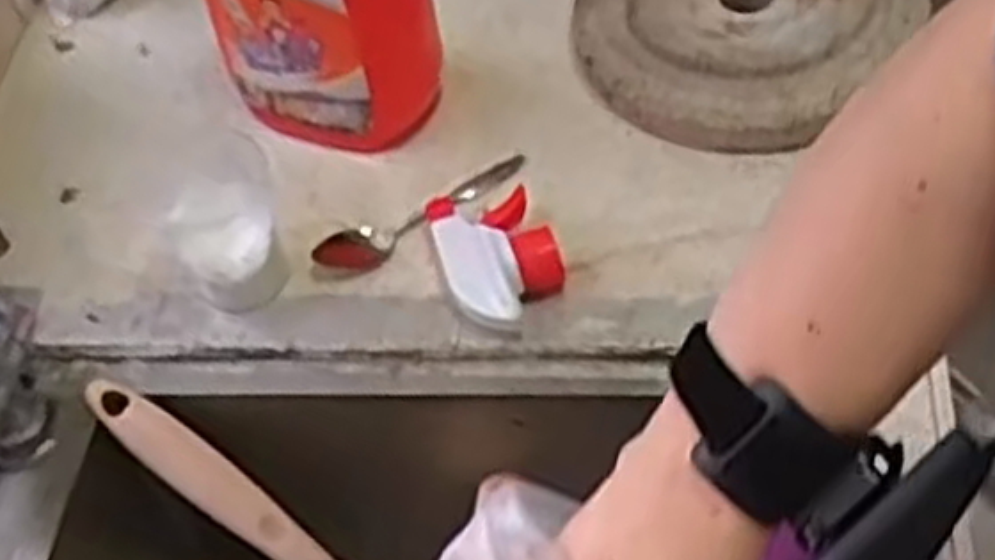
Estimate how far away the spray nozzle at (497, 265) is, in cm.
69.6
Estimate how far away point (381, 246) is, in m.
0.72
